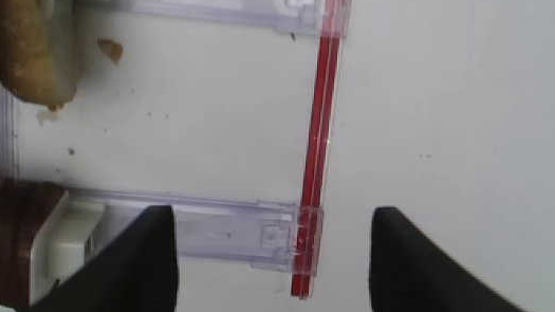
Prompt: At which pixel can you see a red strip, and how far away, in cm? Write "absent" for anything that's not in the picture.
Response: (325, 89), 26.9 centimeters

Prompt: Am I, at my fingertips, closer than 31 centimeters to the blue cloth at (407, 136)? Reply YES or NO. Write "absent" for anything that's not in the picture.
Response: absent

